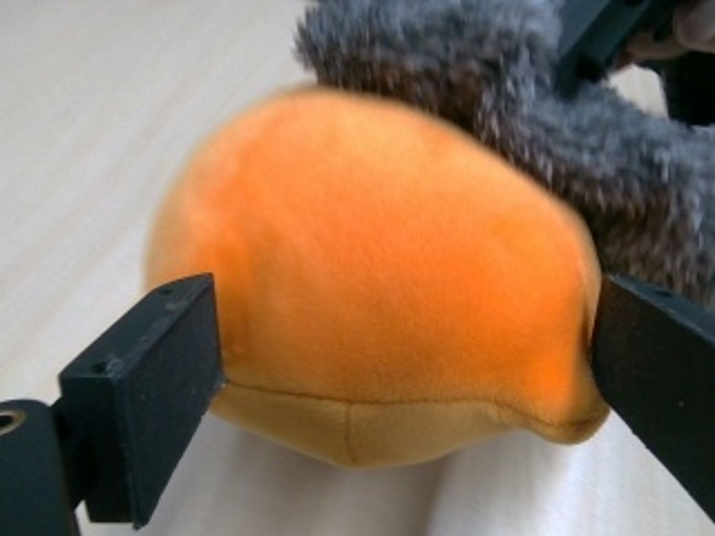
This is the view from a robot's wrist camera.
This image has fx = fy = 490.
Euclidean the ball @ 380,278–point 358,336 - 12 mm
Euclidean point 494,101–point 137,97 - 284 mm
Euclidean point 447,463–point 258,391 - 102 mm
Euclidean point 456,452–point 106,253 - 181 mm
